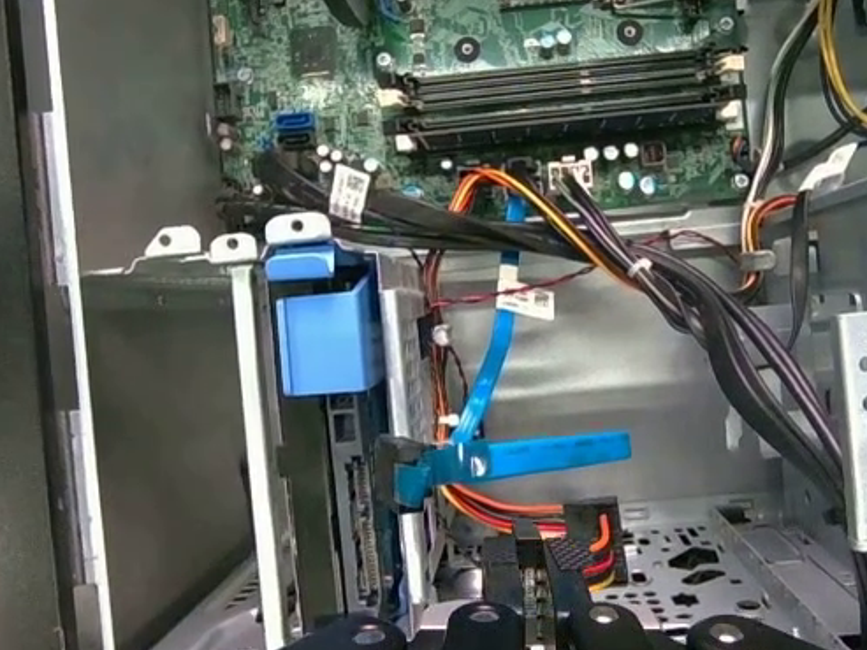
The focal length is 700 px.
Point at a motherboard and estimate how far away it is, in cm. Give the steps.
Pixel: (422, 27)
Endpoints: (213, 41), (743, 41)
Apparent span = 743 − 213 = 530 px
Real span ≈ 24.4 cm
Depth = focal length × real span / apparent span = 700 × 24.4 / 530 = 32.2 cm
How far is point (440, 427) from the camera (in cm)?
26.2
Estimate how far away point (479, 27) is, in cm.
32.2
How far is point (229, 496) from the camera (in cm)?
30.1
